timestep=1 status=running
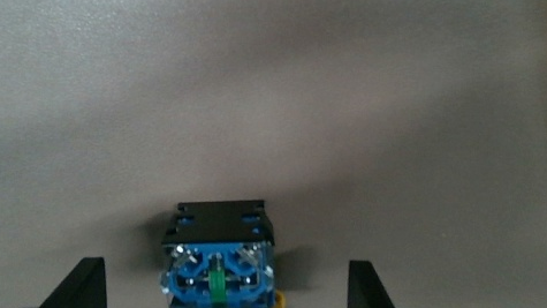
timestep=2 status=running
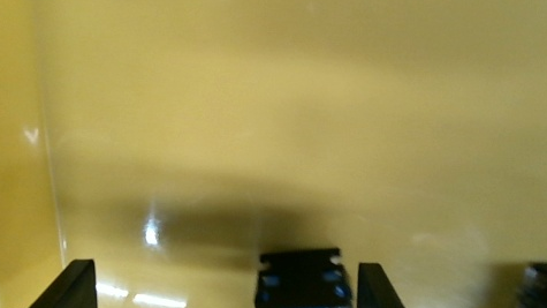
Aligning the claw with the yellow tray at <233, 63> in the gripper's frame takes 0.2 cm right and 7.7 cm up.
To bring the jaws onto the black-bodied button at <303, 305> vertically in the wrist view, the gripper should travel 0.6 cm down.
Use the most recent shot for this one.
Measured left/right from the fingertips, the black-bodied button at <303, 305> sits 2.5 cm right.
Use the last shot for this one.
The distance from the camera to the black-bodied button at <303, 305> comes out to 15.3 cm.
